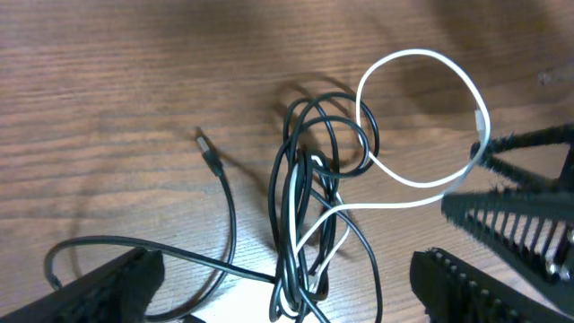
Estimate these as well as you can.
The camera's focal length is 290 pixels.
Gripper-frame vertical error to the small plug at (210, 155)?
down 3.3 cm
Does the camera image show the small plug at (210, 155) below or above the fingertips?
above
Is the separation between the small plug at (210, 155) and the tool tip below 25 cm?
yes
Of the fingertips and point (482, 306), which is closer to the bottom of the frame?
point (482, 306)
